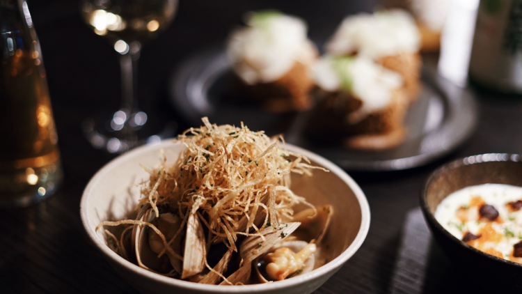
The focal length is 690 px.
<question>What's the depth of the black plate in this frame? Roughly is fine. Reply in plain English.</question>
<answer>Estimated at 24 inches.</answer>
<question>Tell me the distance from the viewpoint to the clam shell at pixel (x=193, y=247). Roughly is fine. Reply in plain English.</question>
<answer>I'd estimate 13 inches.</answer>
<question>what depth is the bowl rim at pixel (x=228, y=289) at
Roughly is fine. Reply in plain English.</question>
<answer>Roughly 12 inches.</answer>
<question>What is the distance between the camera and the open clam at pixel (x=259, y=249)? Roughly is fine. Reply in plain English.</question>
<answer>14 inches or so.</answer>
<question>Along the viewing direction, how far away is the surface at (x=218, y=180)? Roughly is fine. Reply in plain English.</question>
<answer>14 inches or so.</answer>
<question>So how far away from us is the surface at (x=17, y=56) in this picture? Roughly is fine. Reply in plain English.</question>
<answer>I'd say 17 inches.</answer>
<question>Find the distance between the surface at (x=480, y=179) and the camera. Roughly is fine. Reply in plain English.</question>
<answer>It's roughly 17 inches from the lens.</answer>
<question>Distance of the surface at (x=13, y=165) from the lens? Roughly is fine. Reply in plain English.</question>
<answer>Close to 18 inches.</answer>
